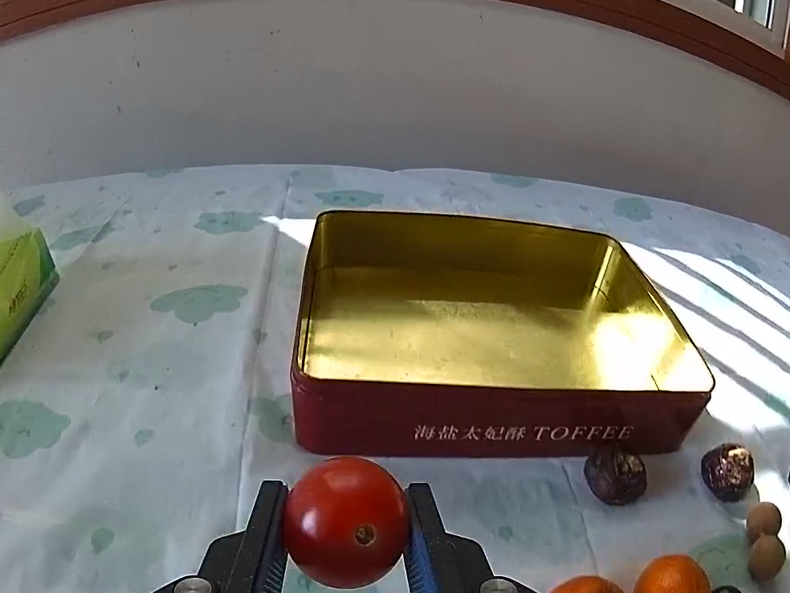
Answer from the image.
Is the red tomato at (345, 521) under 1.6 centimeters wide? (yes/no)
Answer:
No.
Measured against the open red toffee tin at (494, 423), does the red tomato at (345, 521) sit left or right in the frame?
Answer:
Left.
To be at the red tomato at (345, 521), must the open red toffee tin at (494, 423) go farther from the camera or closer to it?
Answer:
Closer.
